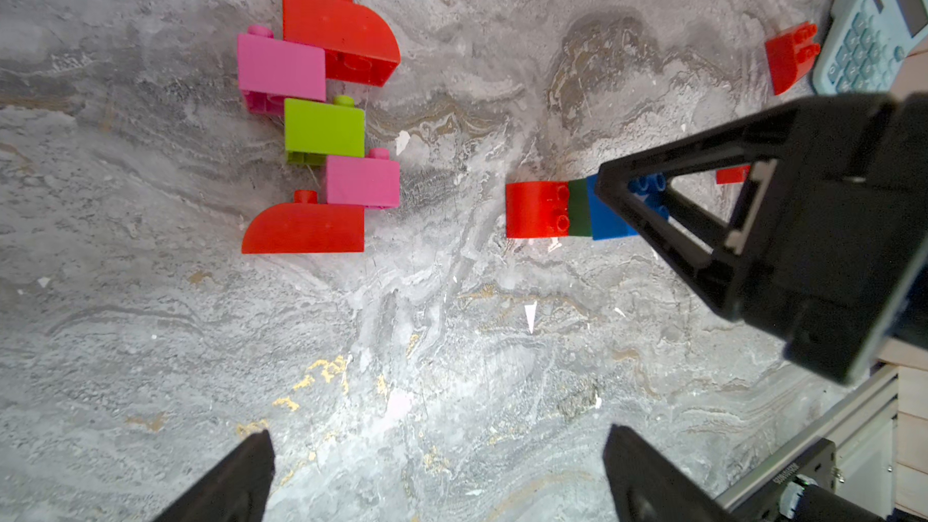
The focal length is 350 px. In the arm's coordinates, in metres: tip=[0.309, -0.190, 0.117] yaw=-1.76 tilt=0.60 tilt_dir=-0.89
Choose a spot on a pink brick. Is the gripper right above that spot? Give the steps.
Pink brick: pixel (282, 69)
Where the gripper would land: (365, 344)
Error right in the image ≈ -0.039 m
Error up in the image ≈ 0.118 m
Image right, in the arm's axes = (cos(yaw), sin(yaw)) = (cos(-1.76), sin(-1.76)) = (-0.188, -0.982)
Image up, in the arm's axes = (-sin(yaw), cos(yaw)) = (0.982, -0.188)
Move = error right × image right + error up × image up = -0.039 × (-0.188, -0.982) + 0.118 × (0.982, -0.188) = (0.123, 0.016) m
Goal = tip + move = (0.309, -0.190) + (0.123, 0.016) = (0.432, -0.174) m
Distance to move = √(0.123² + 0.016²) = 0.124 m
Lined up (within 0.02 m)? 0.124 ≥ 0.02, so no
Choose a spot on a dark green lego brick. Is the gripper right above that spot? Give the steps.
Dark green lego brick: pixel (579, 229)
Where the gripper would land: (365, 344)
Error right in the image ≈ 0.120 m
Error up in the image ≈ 0.058 m
Image right, in the arm's axes = (cos(yaw), sin(yaw)) = (cos(-1.76), sin(-1.76)) = (-0.188, -0.982)
Image up, in the arm's axes = (-sin(yaw), cos(yaw)) = (0.982, -0.188)
Move = error right × image right + error up × image up = 0.120 × (-0.188, -0.982) + 0.058 × (0.982, -0.188) = (0.034, -0.129) m
Goal = tip + move = (0.309, -0.190) + (0.034, -0.129) = (0.343, -0.319) m
Distance to move = √(0.034² + (-0.129)²) = 0.133 m
Lined up (within 0.02 m)? 0.133 ≥ 0.02, so no
